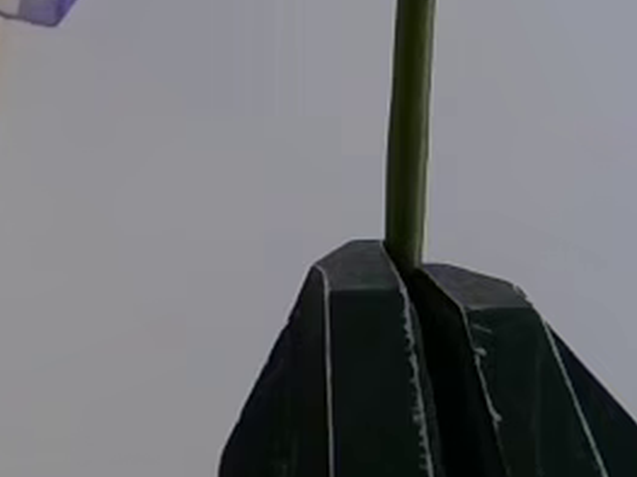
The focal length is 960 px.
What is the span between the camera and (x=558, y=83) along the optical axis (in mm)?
649

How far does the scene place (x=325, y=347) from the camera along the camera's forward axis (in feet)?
0.233

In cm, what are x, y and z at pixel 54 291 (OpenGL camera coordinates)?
(-17.6, -3.5, -64.4)

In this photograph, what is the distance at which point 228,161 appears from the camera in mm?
666

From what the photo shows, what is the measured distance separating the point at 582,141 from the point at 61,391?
388 millimetres

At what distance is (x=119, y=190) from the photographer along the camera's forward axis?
25.76 inches

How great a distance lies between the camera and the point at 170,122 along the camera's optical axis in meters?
0.662

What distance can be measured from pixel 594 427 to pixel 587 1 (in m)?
0.635

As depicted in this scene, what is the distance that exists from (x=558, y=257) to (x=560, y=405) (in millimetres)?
587

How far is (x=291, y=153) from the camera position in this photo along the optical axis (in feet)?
2.207

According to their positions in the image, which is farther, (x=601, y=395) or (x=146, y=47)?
(x=146, y=47)

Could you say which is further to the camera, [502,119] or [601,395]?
[502,119]

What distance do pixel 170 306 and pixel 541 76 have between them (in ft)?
0.972

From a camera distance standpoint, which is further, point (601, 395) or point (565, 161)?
point (565, 161)

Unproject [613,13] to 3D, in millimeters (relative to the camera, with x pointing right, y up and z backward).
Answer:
(203, 155, -655)

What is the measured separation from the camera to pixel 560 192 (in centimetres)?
64.4

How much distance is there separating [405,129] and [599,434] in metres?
0.038

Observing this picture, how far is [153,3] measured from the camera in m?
0.662

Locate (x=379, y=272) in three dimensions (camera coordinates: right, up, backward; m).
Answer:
(0.005, -0.003, -0.081)

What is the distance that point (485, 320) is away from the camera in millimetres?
73

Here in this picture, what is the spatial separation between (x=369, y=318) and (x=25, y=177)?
0.605 meters
